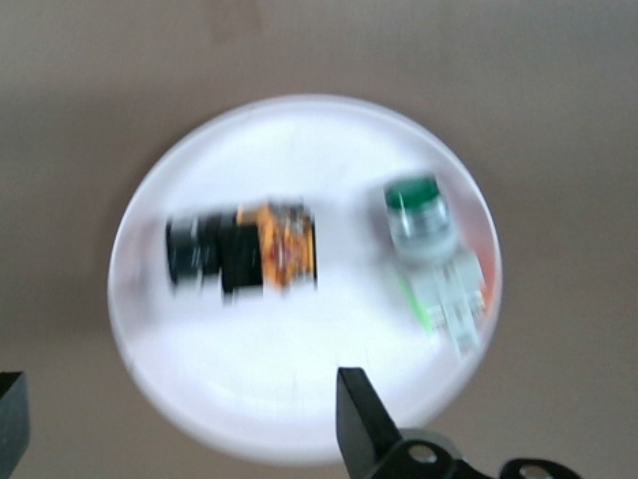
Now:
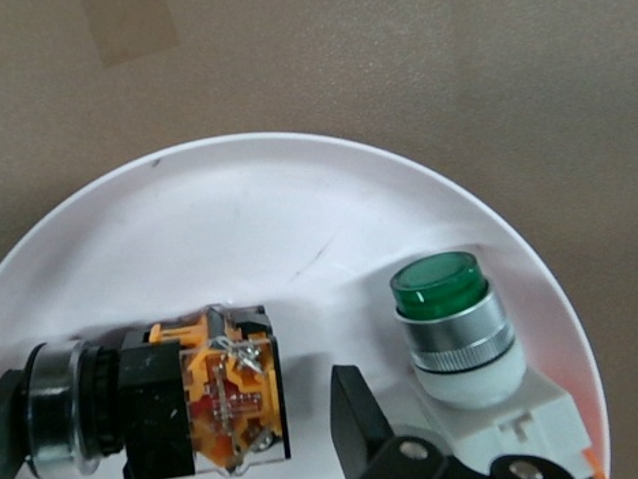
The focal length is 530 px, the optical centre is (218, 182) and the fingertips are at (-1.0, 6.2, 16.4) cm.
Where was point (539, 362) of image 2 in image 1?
[464, 239]
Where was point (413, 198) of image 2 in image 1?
[402, 141]
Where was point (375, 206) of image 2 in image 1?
[377, 144]
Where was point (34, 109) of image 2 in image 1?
[170, 71]
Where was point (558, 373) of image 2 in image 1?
[474, 246]
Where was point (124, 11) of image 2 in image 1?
[228, 8]
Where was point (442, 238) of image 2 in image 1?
[417, 164]
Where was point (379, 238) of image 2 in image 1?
[378, 162]
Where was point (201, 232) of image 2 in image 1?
[269, 155]
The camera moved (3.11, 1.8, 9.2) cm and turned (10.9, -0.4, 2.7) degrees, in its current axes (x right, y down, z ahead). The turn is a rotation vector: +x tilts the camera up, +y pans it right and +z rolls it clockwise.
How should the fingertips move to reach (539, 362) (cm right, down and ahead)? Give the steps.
Match in image 1: (464, 239)
Lens distortion: small
Without the rotation = (464, 239) rotated by (-10.9, 0.4, -2.7) degrees = (483, 332)
Shift in x = 483 − 539 = -56 px
Pixels from centre = 483 − 218 = 265 px
Depth = (focal length × move right − pixels from centre × move ahead) ÷ shift = (530 × 3.11 − 265 × 9.2) ÷ (-56) = (1648.3 − 2438) ÷ (-56) = -789.7 ÷ (-56) = 14.1 cm
Right of the camera = (x − centre x) × depth ÷ focal length = (539 − 218) × 14.1 ÷ 530 = 8.5 cm
Down from the camera = (y − centre y) × depth ÷ focal length = (362 − 182) × 14.1 ÷ 530 = 4.8 cm
From the fingertips = (right, down, depth) − fingertips = (8.5, 4.8, 14.1) − (-1.0, 6.2, 16.4) = (9.5, -1.4, -2.3) cm
Between the fingers? no
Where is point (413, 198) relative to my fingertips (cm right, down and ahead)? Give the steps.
Match in image 1: (402, 141)
Lens distortion: small
Without the rotation = (402, 141) rotated by (-10.9, 0.4, -2.7) degrees = (407, 233)
Shift in y = 233 − 198 = 35 px
Pixels from centre = 233 − 182 = 51 px
Depth = (focal length × move down − pixels from centre × move ahead) ÷ shift = (530 × 1.8 − 51 × 9.2) ÷ 35 = (954 − 469.2) ÷ 35 = 484.8 ÷ 35 = 13.9 cm
Right of the camera = (x − centre x) × depth ÷ focal length = (413 − 218) × 13.9 ÷ 530 = 5.1 cm
Down from the camera = (y − centre y) × depth ÷ focal length = (198 − 182) × 13.9 ÷ 530 = 0.4 cm
From the fingertips = (right, down, depth) − fingertips = (5.1, 0.4, 13.9) − (-1.0, 6.2, 16.4) = (6.1, -5.8, -2.5) cm
Between the fingers? no
